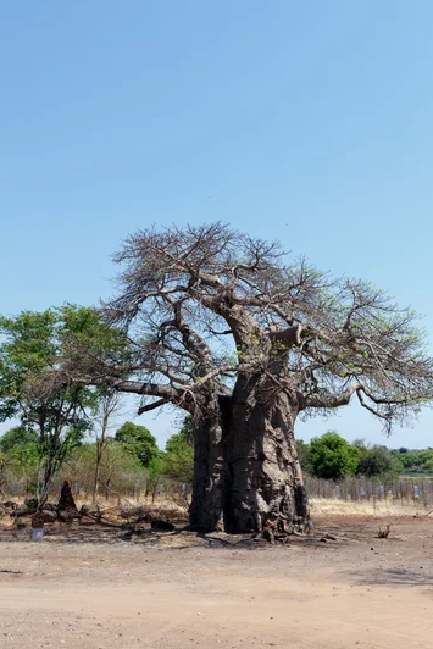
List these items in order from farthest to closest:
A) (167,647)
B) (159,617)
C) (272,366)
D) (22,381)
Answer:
(22,381)
(272,366)
(159,617)
(167,647)

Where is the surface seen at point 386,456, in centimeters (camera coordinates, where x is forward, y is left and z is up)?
(4138, -1048, -818)

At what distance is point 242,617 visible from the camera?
21.4 ft

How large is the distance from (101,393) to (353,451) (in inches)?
1068

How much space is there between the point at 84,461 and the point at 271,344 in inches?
626

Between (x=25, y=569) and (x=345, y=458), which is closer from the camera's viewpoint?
(x=25, y=569)

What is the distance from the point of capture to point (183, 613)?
6.66 metres

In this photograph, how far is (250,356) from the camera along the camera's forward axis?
1268 centimetres

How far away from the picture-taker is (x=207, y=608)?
6.99 meters

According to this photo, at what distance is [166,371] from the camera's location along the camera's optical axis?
1339cm

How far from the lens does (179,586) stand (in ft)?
28.1

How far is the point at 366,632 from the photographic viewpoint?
19.6ft

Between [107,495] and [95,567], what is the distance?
594 inches

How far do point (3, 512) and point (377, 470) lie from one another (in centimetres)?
2772

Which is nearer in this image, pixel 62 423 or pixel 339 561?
pixel 339 561

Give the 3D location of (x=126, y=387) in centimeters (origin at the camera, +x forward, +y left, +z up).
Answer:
(1404, 189, -132)

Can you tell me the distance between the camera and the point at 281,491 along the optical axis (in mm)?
13476

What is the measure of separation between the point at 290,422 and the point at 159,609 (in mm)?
7961

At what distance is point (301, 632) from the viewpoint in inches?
233

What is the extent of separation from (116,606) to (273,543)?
5833 mm

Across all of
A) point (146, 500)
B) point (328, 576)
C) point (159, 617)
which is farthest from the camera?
point (146, 500)

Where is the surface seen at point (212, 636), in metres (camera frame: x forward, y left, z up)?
(5.70, 0.03, -2.64)
